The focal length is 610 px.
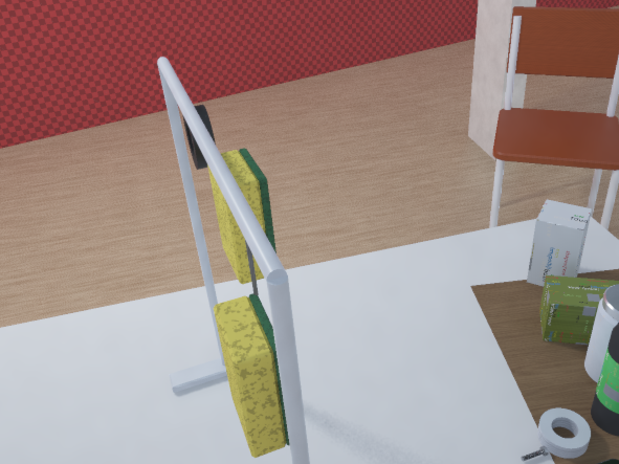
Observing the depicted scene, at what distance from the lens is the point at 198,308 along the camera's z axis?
1017 mm

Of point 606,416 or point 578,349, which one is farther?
point 578,349

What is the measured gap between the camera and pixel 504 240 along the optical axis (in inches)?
43.63

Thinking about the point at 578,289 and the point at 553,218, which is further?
the point at 553,218

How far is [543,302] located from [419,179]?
199.5cm

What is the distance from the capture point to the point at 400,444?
2.514 feet

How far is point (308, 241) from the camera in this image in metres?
2.51

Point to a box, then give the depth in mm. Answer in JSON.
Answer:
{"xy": [557, 241], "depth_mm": 933}

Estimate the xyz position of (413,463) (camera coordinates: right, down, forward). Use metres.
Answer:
(0.127, 0.283, 0.743)

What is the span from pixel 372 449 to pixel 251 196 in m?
0.46

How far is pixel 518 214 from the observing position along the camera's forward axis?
256.1 centimetres

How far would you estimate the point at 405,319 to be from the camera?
95.4 cm

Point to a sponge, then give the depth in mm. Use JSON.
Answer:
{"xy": [252, 372], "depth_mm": 373}

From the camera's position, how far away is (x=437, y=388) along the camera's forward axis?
83.6cm

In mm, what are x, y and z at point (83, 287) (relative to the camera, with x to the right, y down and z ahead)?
(-859, 211, 2368)

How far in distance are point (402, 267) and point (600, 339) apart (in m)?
0.37

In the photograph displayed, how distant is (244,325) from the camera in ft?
1.29

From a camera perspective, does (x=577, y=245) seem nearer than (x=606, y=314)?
No

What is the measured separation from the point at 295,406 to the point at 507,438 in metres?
0.49
